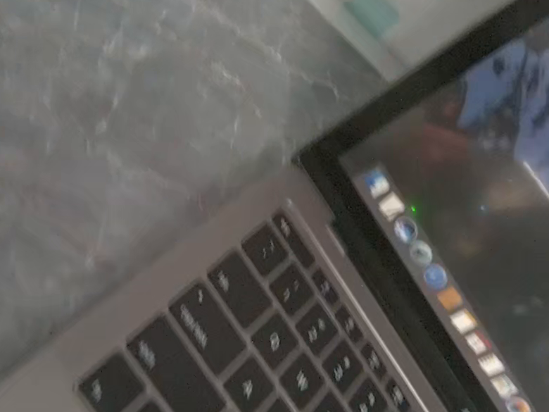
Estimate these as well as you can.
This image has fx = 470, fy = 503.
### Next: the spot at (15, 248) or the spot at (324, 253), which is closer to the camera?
the spot at (15, 248)

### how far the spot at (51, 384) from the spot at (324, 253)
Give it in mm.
about 120 mm

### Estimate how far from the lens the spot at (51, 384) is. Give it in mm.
about 154 mm

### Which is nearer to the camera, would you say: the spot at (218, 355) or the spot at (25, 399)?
the spot at (25, 399)

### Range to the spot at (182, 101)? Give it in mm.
about 202 mm

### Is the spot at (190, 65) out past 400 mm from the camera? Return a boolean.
false

